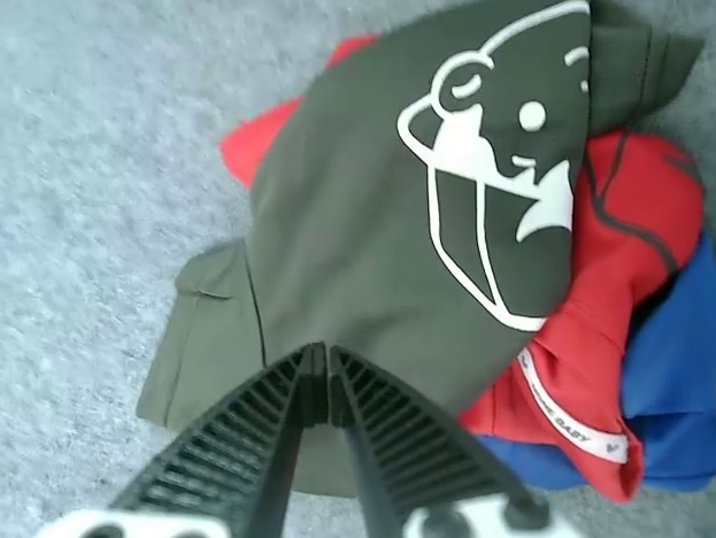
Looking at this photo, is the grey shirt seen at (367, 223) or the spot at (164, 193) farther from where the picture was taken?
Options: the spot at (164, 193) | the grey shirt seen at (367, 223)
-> the spot at (164, 193)
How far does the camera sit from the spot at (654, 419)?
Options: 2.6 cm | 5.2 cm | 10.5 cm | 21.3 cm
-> 21.3 cm
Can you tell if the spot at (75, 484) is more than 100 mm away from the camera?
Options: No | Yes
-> Yes
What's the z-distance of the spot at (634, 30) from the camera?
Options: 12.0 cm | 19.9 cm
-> 19.9 cm
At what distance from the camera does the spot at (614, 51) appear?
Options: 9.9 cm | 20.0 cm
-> 20.0 cm
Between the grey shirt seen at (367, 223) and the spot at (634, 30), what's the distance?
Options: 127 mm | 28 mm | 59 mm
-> 127 mm
